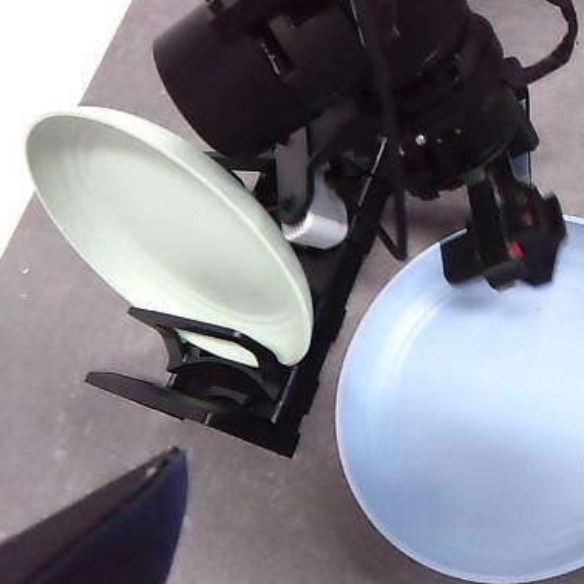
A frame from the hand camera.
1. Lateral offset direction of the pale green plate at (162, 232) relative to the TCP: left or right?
The side of the gripper that the pale green plate at (162, 232) is on is the left.
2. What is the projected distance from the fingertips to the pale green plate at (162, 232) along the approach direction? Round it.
Measured along the approach axis, the fingertips are short of the pale green plate at (162, 232) by 32 cm.
